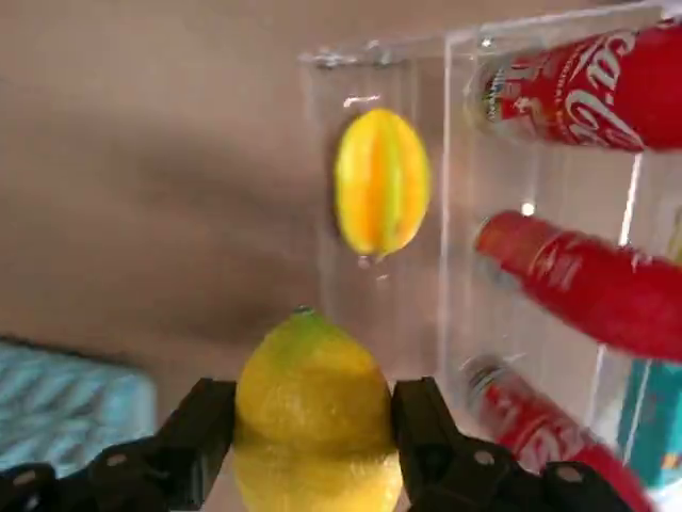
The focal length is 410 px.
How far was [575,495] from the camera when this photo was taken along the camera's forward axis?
0.083 meters

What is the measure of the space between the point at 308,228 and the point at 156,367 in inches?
6.61

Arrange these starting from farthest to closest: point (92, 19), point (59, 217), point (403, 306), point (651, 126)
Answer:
point (403, 306) > point (59, 217) > point (92, 19) > point (651, 126)

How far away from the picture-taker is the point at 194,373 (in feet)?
1.134

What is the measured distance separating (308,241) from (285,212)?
31 mm

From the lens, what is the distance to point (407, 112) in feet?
1.080

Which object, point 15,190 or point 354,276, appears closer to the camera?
point 15,190

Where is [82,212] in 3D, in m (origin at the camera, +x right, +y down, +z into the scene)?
(-0.182, -0.033, 0.284)

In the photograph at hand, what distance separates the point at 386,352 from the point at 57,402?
0.276 metres

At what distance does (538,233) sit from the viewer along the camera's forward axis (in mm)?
249

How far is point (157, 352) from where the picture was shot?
330mm

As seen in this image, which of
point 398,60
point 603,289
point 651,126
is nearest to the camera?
point 651,126

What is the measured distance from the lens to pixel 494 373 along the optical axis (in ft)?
1.006

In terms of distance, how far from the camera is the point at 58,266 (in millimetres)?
289

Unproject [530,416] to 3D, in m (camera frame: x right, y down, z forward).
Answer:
(0.120, 0.101, 0.264)

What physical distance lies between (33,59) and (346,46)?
7.91 inches

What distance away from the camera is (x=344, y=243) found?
0.350 meters

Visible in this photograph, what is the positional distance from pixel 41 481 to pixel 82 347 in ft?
0.871

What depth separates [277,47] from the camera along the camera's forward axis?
287mm

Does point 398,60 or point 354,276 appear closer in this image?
point 398,60

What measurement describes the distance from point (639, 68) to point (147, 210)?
29.3 cm

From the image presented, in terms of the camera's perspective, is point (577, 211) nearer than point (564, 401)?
Yes

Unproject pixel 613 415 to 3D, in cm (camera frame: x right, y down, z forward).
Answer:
(18.5, 10.7, 28.1)
